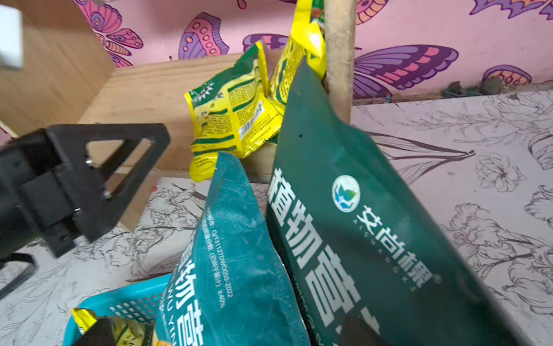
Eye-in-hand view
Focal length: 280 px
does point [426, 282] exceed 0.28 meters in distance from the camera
no
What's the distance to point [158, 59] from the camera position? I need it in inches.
I'd say 23 inches.
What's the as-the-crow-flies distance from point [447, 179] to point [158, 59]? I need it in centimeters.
Straight line: 59 centimeters.
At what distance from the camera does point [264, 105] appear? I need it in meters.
Estimated at 0.25 meters.
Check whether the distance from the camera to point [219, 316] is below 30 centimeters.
yes
